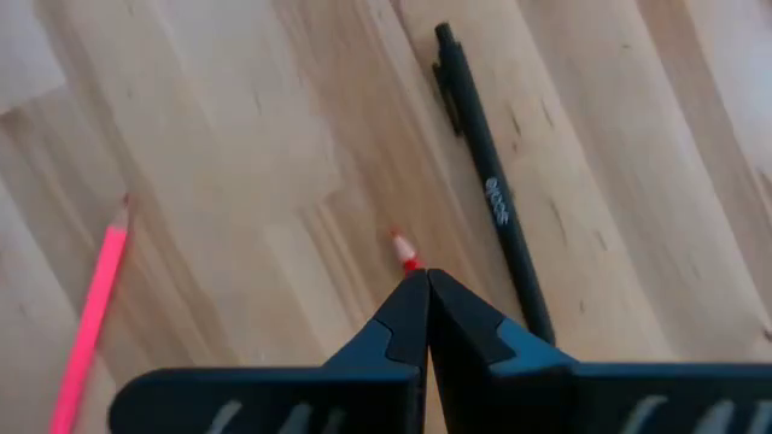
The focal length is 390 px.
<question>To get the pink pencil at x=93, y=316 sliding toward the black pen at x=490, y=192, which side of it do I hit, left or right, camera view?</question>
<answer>Left</answer>
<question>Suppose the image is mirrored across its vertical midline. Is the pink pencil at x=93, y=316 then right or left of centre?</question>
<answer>Right</answer>
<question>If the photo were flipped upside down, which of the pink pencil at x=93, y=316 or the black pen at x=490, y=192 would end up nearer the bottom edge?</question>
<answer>The black pen</answer>
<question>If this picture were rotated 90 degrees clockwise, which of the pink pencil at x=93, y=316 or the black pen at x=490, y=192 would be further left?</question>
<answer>The pink pencil</answer>
